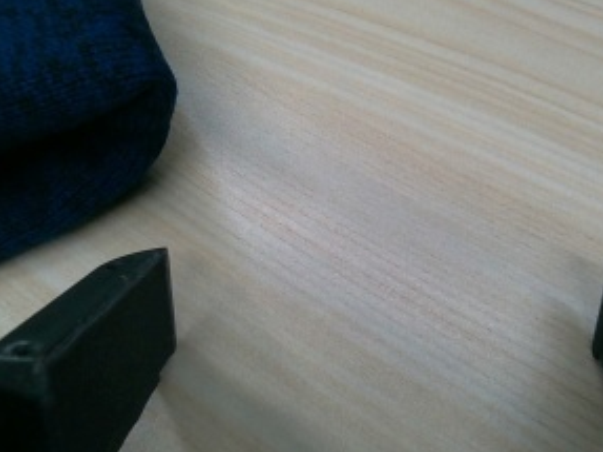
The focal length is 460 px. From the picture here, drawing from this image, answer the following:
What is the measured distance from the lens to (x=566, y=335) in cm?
9.7

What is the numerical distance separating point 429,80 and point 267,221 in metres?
0.066

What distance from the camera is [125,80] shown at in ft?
0.345

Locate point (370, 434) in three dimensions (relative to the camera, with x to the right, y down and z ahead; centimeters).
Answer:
(1.4, 4.2, 9.1)

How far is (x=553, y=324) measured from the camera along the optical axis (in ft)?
0.323

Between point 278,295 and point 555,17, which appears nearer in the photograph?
point 278,295

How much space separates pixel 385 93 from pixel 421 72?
1.4 centimetres

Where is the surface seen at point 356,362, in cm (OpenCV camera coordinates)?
(1.2, 2.9, 9.8)

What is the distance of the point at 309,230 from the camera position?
11.3 centimetres

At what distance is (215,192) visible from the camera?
120 mm

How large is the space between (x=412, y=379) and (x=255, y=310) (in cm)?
3.8

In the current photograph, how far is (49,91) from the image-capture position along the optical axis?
0.335 feet

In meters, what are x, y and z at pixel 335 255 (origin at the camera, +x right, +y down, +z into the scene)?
(0.008, 0.007, 0.109)

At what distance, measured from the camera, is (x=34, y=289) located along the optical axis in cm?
11.0

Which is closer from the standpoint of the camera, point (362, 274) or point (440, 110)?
point (362, 274)

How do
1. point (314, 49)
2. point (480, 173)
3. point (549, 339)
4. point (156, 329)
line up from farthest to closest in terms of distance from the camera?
point (314, 49) → point (480, 173) → point (549, 339) → point (156, 329)

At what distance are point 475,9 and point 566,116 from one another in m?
0.050

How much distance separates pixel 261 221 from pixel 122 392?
57 millimetres

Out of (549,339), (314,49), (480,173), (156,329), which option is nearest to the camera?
(156,329)

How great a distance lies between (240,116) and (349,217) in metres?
0.044

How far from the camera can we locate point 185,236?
11.4 cm

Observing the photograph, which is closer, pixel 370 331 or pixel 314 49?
pixel 370 331

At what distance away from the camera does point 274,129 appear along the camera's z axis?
0.421ft
